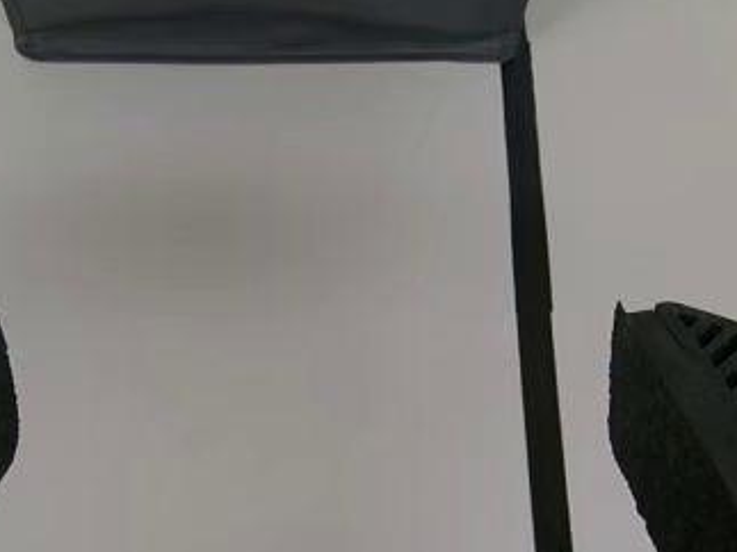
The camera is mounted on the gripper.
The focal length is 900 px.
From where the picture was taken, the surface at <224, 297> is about 46.8 centimeters away.
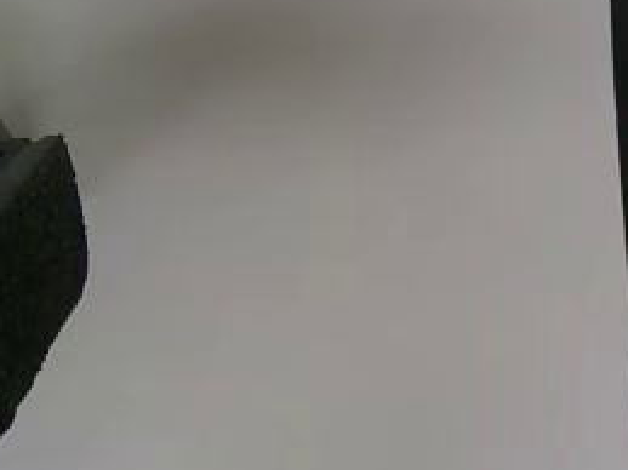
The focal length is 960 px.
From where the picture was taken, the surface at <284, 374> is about 43.7 centimeters away.
